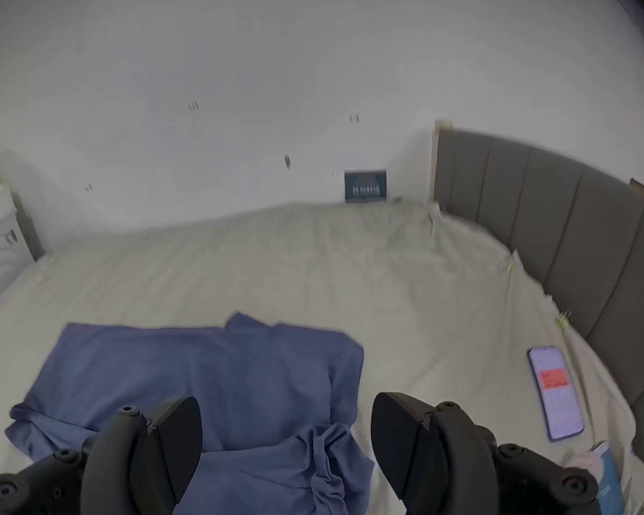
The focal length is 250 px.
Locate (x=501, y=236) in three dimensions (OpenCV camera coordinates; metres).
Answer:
(0.472, -0.065, 0.570)

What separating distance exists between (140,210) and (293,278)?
90.1 cm

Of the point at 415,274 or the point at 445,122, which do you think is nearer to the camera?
the point at 415,274

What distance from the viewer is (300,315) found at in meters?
0.43

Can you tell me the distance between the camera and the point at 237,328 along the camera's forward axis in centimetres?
38.3

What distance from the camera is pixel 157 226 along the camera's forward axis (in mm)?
994

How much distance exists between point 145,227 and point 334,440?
1.18 m

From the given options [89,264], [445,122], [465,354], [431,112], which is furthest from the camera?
[431,112]

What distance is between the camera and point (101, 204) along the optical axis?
2.940 ft

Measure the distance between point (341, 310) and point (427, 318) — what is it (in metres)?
0.15

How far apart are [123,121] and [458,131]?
1279 millimetres

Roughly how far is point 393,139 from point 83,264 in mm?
1297

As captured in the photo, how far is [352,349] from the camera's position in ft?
1.15

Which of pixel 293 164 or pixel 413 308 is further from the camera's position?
pixel 293 164

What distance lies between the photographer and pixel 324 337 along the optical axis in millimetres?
370

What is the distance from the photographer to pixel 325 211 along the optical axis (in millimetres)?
890

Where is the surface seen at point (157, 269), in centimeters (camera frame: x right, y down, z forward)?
(-44.5, 2.5, 59.5)

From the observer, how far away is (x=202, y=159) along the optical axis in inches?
35.34

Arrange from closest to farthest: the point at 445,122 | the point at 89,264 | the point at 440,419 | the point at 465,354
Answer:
the point at 440,419
the point at 465,354
the point at 89,264
the point at 445,122

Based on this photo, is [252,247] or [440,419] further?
[252,247]

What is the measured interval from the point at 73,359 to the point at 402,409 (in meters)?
0.58

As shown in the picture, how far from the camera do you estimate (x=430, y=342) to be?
1.193 ft

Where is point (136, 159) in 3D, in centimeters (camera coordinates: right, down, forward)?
(-76.8, -44.4, 84.4)
